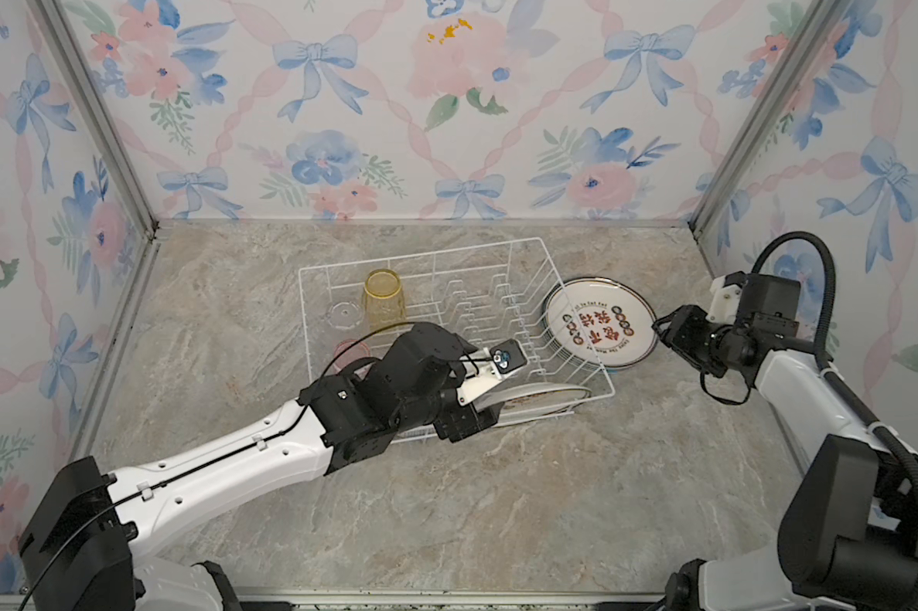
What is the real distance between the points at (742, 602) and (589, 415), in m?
0.391
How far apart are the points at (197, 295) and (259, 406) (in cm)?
28.1
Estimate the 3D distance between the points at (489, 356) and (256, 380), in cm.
50.9
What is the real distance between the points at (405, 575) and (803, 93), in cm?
100.4
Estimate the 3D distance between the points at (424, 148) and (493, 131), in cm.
13.3
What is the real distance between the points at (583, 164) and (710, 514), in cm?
65.9
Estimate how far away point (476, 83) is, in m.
1.022
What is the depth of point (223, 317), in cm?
108.1
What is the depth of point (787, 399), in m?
0.583
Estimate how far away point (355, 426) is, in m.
0.535
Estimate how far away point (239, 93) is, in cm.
103.8
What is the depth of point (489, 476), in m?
0.889
